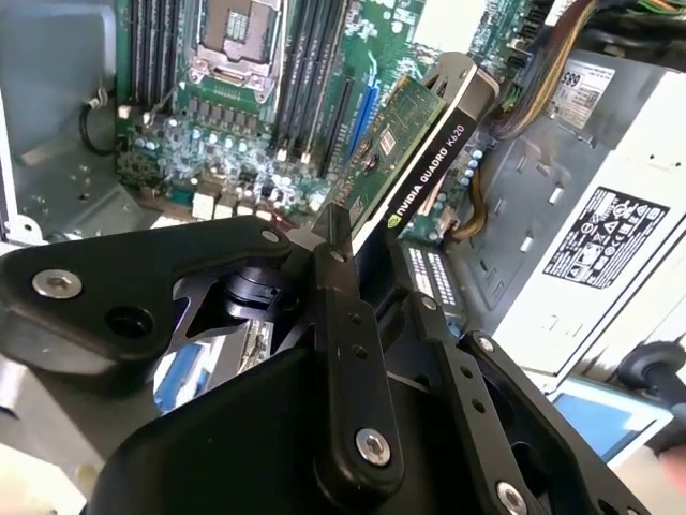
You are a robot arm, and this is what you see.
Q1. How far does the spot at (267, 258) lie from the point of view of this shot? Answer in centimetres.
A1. 10 centimetres

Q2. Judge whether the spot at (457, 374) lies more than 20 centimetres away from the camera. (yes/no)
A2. no

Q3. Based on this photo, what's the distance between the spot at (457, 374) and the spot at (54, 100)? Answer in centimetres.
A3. 31 centimetres

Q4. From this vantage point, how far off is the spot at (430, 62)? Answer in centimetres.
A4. 35 centimetres

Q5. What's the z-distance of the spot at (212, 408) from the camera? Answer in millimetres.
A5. 65 millimetres

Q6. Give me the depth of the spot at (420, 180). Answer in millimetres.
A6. 136 millimetres

